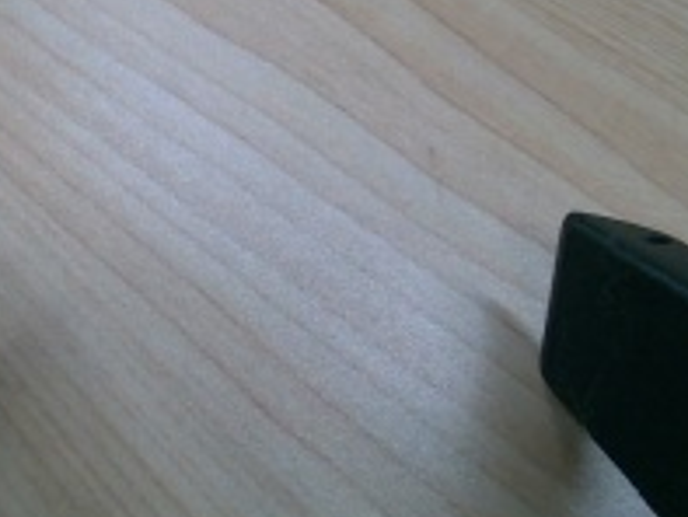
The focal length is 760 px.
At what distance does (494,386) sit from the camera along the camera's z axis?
0.109 m

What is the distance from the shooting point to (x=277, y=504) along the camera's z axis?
0.319 feet

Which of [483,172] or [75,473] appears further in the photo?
[483,172]

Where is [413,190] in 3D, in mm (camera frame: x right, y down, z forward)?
(10, -11, 120)

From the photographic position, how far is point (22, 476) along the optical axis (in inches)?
3.63

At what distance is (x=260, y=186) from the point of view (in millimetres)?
116

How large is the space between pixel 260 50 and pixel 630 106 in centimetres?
6.1

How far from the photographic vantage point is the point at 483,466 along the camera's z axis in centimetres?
10.4

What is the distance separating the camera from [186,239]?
0.110m

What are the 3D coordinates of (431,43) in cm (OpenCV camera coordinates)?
(1.5, -3.7, 13.4)

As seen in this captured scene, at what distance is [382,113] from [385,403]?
0.155 feet

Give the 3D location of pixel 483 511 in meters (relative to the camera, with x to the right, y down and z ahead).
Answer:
(0.017, 0.031, 0.102)

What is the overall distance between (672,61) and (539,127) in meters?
0.029

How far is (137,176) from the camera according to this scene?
4.45 inches

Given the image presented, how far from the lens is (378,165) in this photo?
0.121 meters

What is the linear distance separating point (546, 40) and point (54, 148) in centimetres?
8.6

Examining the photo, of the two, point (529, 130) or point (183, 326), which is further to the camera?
point (529, 130)

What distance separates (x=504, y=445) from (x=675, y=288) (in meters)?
0.036

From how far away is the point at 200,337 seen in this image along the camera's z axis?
104 millimetres

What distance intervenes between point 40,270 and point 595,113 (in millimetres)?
92

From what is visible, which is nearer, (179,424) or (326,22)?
(179,424)
